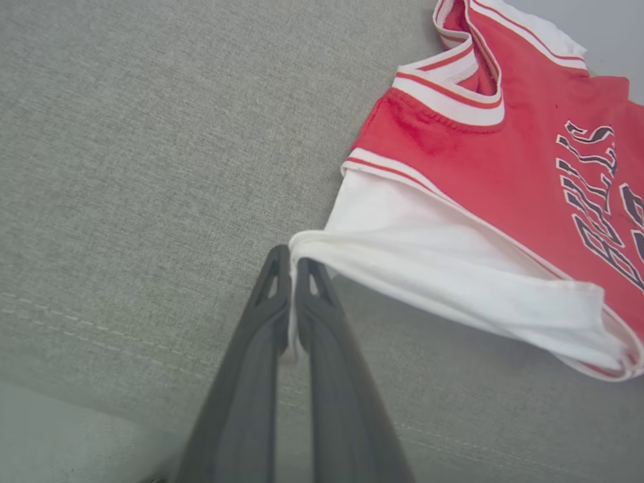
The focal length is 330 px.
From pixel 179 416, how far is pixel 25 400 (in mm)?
58

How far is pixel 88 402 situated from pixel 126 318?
1.35 inches

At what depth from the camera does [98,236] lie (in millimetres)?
135

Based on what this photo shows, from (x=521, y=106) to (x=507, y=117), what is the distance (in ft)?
0.070

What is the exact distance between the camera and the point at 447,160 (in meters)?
0.204

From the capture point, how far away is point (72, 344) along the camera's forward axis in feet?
0.410

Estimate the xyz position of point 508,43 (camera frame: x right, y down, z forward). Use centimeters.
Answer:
(16.2, -17.1, 28.1)

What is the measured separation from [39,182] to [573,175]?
331 millimetres

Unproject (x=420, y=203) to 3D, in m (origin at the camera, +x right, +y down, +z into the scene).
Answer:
(0.051, -0.020, 0.173)

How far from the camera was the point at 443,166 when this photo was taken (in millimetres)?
200

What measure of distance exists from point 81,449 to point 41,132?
135mm

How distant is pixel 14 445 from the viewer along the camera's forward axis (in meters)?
0.112

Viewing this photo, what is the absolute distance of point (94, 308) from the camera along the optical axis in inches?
5.11

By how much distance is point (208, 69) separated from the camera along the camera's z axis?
175 millimetres

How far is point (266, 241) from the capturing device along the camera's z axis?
0.520 ft

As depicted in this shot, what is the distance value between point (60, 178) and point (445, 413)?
221 millimetres

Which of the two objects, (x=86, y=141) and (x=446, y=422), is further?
(x=446, y=422)

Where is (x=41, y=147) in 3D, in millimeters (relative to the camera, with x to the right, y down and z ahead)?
(-125, -42, 136)

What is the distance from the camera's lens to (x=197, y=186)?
0.506 feet

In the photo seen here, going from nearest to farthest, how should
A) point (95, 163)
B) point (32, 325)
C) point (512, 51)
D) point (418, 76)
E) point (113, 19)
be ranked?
point (32, 325), point (95, 163), point (113, 19), point (418, 76), point (512, 51)

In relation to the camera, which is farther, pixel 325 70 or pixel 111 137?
pixel 325 70

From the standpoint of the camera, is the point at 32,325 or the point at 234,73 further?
the point at 234,73

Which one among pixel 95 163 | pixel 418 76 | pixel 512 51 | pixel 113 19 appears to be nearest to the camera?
pixel 95 163
